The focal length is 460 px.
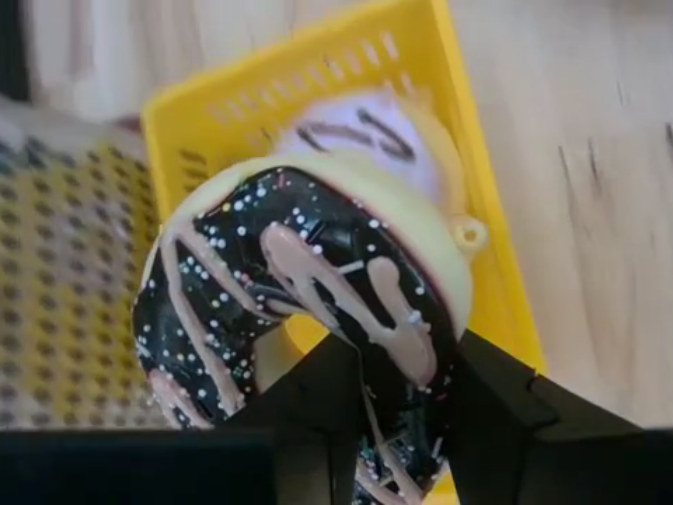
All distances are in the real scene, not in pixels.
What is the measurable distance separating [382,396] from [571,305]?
4.32 inches

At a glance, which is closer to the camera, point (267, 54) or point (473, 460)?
point (473, 460)

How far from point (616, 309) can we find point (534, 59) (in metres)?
0.096

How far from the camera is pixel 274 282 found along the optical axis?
86 millimetres

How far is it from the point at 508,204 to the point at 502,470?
0.123 metres

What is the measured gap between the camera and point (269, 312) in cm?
9.0

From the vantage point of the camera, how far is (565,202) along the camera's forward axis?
0.528 feet

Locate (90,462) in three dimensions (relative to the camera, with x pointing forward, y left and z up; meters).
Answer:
(0.036, 0.019, -0.016)

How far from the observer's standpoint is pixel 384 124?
14.2 cm

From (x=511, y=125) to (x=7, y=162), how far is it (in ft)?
0.555

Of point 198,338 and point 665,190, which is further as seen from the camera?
point 665,190

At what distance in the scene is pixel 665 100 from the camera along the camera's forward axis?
0.150m

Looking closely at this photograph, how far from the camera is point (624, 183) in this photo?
154 mm

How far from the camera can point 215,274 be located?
0.091 metres

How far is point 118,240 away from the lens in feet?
0.561

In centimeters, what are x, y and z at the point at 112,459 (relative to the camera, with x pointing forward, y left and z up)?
(3.5, 1.7, -1.6)

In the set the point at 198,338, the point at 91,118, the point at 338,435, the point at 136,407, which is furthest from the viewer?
the point at 91,118

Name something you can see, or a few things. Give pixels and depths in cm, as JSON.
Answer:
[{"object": "white-iced donut", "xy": [355, 133], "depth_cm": 14.6}, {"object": "yellow basket", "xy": [325, 84], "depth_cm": 16.0}, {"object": "chocolate donut", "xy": [299, 281], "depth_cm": 8.2}]
